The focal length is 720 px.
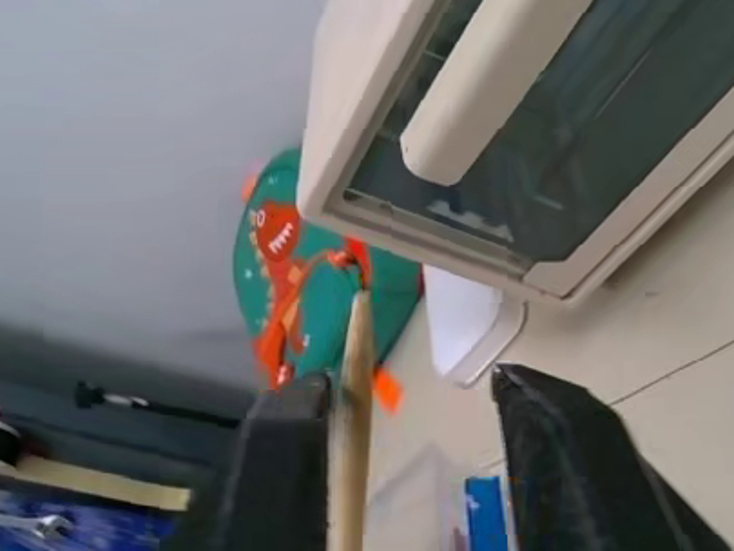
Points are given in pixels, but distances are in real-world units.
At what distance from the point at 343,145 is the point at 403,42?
0.061 m

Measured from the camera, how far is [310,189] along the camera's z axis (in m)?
0.379

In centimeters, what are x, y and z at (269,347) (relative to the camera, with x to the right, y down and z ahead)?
(-10.8, 8.0, 79.3)

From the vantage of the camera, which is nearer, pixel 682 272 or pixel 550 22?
pixel 550 22

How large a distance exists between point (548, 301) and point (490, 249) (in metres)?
0.051

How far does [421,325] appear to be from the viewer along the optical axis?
0.692 metres

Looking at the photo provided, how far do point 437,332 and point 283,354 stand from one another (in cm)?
24.6

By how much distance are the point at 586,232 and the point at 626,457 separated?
1.089 feet

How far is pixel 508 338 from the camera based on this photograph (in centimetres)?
51.4

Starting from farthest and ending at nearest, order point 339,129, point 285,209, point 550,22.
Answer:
point 285,209, point 339,129, point 550,22

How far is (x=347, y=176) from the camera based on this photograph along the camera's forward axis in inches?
14.64

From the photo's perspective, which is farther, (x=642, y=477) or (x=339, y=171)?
(x=339, y=171)

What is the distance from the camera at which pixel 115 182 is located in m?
0.915

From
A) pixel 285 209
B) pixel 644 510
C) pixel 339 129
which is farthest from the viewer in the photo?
pixel 285 209

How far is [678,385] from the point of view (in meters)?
0.355

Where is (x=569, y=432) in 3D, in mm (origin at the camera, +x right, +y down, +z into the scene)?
(21, 16, 72)

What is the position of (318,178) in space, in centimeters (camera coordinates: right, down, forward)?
(-2.5, -4.9, 37.4)

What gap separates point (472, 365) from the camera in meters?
0.538

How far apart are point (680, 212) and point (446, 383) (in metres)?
0.270

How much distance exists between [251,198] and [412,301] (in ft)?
0.933

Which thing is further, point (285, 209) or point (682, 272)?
point (285, 209)

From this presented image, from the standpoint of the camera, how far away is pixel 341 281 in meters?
0.706

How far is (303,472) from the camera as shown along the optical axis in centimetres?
7.0
